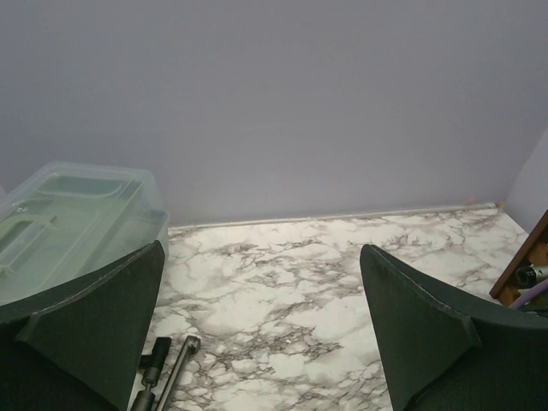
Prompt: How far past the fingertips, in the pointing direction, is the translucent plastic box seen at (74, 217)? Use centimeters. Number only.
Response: 21.1

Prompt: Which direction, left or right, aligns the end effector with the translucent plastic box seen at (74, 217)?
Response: left

